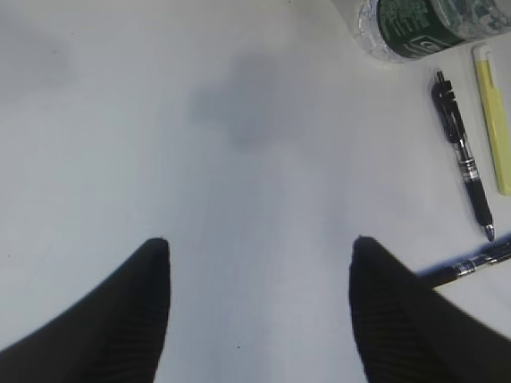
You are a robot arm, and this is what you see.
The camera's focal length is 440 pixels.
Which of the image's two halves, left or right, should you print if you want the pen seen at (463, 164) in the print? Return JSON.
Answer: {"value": "right"}
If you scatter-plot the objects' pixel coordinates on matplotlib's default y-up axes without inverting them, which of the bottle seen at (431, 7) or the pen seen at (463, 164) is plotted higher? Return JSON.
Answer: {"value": "the pen"}
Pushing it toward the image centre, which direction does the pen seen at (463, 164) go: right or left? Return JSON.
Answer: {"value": "left"}
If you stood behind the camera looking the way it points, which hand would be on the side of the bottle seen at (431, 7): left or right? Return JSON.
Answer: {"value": "right"}
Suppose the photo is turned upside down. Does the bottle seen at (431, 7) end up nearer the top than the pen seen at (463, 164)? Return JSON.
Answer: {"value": "no"}
